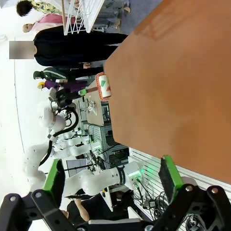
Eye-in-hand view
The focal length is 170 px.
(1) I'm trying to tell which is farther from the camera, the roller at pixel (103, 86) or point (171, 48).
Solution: My answer is the roller at pixel (103, 86).
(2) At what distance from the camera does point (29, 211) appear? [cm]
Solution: Roughly 9.5 cm from the viewpoint.
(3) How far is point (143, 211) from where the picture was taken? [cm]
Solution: Maybe 109.8 cm.
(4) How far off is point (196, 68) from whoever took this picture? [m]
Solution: It's 0.467 m away.
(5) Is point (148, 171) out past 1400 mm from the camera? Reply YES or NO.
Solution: NO
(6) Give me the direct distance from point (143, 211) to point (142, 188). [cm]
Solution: They're about 20.5 cm apart.
